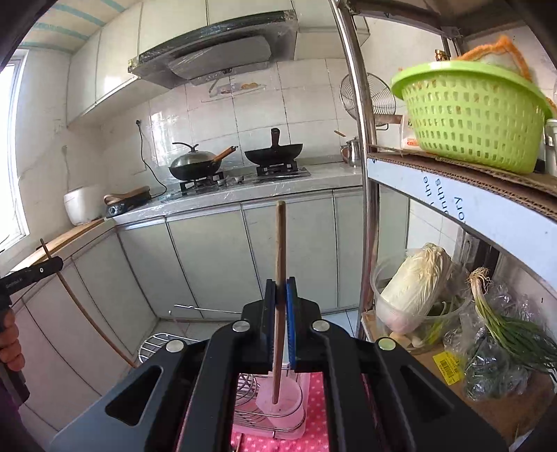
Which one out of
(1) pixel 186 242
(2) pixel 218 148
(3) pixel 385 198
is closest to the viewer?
(3) pixel 385 198

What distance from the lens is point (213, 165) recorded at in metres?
1.083

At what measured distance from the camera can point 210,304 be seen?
1.132 metres

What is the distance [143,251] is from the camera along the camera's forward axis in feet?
3.311

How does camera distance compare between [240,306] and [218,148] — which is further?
[218,148]

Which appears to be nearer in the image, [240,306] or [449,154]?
[449,154]

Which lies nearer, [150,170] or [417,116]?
[417,116]

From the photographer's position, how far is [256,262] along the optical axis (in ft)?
3.324

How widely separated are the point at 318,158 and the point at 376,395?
142.9 centimetres

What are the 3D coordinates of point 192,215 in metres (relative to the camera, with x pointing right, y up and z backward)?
(-0.402, 0.067, -0.927)

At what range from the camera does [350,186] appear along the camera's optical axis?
2.841 ft

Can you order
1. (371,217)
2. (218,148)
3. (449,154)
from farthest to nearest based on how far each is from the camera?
1. (218,148)
2. (371,217)
3. (449,154)

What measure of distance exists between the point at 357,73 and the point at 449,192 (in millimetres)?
311

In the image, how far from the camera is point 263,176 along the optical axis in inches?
42.52

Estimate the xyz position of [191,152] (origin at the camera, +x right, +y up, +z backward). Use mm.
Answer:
(-507, 446, -1103)

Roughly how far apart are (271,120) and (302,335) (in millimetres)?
1420

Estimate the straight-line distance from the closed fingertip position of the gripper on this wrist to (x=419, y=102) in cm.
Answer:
20.7

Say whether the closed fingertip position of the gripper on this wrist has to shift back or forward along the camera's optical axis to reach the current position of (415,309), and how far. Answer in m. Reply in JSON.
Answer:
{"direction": "forward", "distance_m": 0.198}

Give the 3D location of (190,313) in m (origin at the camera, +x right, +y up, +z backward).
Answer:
(-0.549, -0.515, -1.172)

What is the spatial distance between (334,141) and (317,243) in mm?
761

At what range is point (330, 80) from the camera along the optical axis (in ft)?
3.787

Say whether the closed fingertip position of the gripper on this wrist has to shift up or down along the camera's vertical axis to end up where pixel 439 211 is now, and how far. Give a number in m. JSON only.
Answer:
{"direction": "up", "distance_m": 0.056}

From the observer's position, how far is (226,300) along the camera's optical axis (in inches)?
43.93

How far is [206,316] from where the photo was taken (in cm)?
117.6

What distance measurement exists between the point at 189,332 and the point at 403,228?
53.22 inches

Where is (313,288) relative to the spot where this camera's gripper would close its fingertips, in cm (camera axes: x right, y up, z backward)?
(17.2, -26.9, -94.1)

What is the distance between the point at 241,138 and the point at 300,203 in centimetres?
73.7
